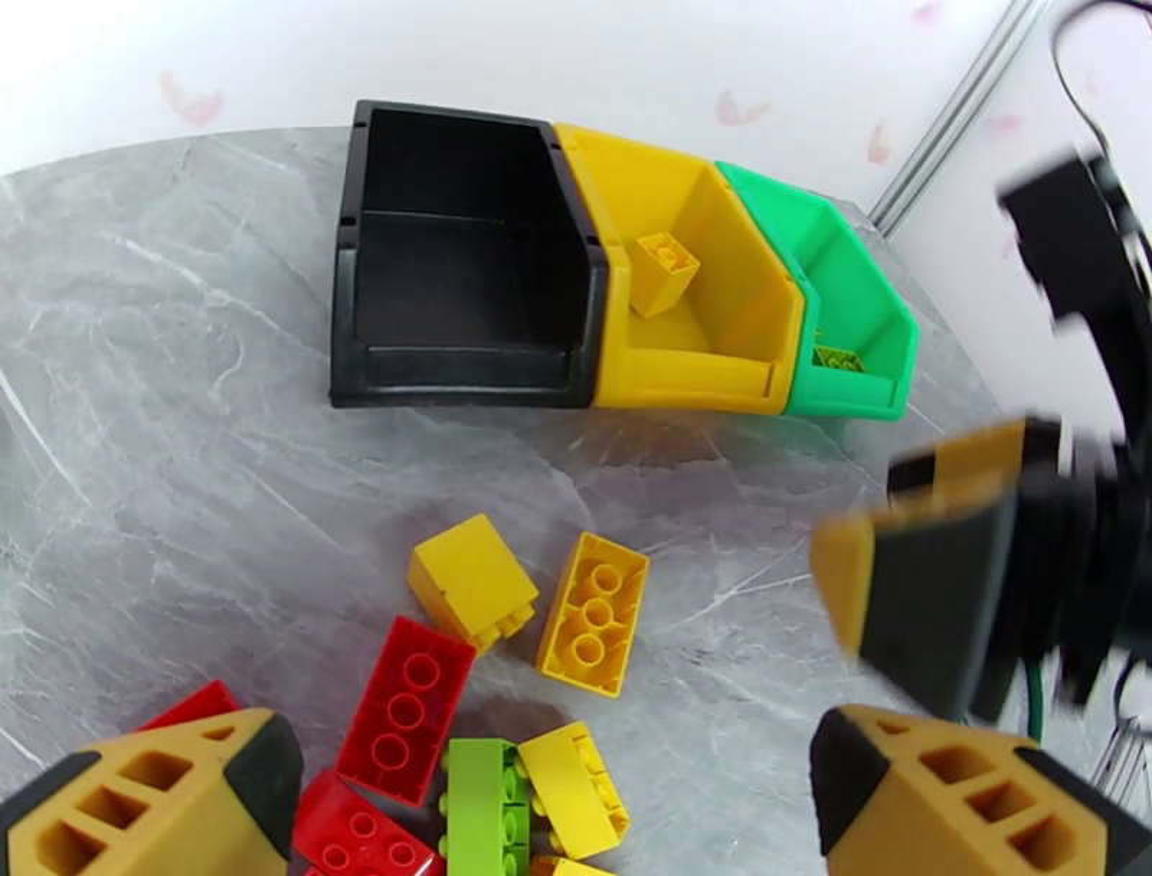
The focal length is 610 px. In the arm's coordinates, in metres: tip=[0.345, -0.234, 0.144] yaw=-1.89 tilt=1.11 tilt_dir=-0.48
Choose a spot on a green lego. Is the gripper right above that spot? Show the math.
Green lego: pixel (486, 798)
Where the gripper would land: (461, 781)
Offset right in the image ~ 0.007 m
Offset up in the image ~ -0.005 m
Image right, in the arm's axes = (cos(yaw), sin(yaw)) = (cos(-1.89), sin(-1.89)) = (-0.314, -0.949)
Image up, in the arm's axes = (-sin(yaw), cos(yaw)) = (0.949, -0.314)
Move = offset right * image right + offset up * image up = 0.007 * (-0.314, -0.949) + (-0.005) * (0.949, -0.314) = (-0.007, -0.005) m
New position = tip + move = (0.345, -0.234) + (-0.007, -0.005) = (0.338, -0.239) m
Distance to move = sqrt((-0.007)**2 + (-0.005)**2) = 0.009 m
Lined up (within 0.02 m)? 0.009 < 0.02, so yes
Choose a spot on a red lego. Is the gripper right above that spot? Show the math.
Red lego: pixel (393, 744)
Where the gripper would land: (461, 781)
Offset right in the image ~ -0.023 m
Offset up in the image ~ 0.012 m
Image right, in the arm's axes = (cos(yaw), sin(yaw)) = (cos(-1.89), sin(-1.89)) = (-0.314, -0.949)
Image up, in the arm's axes = (-sin(yaw), cos(yaw)) = (0.949, -0.314)
Move = offset right * image right + offset up * image up = -0.023 * (-0.314, -0.949) + 0.012 * (0.949, -0.314) = (0.019, 0.018) m
New position = tip + move = (0.345, -0.234) + (0.019, 0.018) = (0.364, -0.216) m
Distance to move = sqrt(0.019**2 + 0.018**2) = 0.026 m
Lined up (within 0.02 m)? 0.026 >= 0.02, so no
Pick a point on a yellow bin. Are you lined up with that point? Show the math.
Yellow bin: pixel (717, 336)
Where the gripper would land: (461, 781)
Offset right in the image ~ 0.143 m
Offset up in the image ~ 0.259 m
Image right, in the arm's axes = (cos(yaw), sin(yaw)) = (cos(-1.89), sin(-1.89)) = (-0.314, -0.949)
Image up, in the arm's axes = (-sin(yaw), cos(yaw)) = (0.949, -0.314)
Move = offset right * image right + offset up * image up = 0.143 * (-0.314, -0.949) + 0.259 * (0.949, -0.314) = (0.201, -0.217) m
New position = tip + move = (0.345, -0.234) + (0.201, -0.217) = (0.546, -0.451) m
Distance to move = sqrt(0.201**2 + (-0.217)**2) = 0.296 m
Lined up (within 0.02 m)? 0.296 >= 0.02, so no
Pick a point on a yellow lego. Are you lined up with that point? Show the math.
Yellow lego: pixel (470, 582)
Where the gripper would land: (461, 781)
Offset right in the image ~ -0.002 m
Offset up in the image ~ 0.072 m
Image right, in the arm's axes = (cos(yaw), sin(yaw)) = (cos(-1.89), sin(-1.89)) = (-0.314, -0.949)
Image up, in the arm's axes = (-sin(yaw), cos(yaw)) = (0.949, -0.314)
Move = offset right * image right + offset up * image up = -0.002 * (-0.314, -0.949) + 0.072 * (0.949, -0.314) = (0.069, -0.021) m
New position = tip + move = (0.345, -0.234) + (0.069, -0.021) = (0.414, -0.255) m
Distance to move = sqrt(0.069**2 + (-0.021)**2) = 0.072 m
Lined up (within 0.02 m)? 0.072 >= 0.02, so no
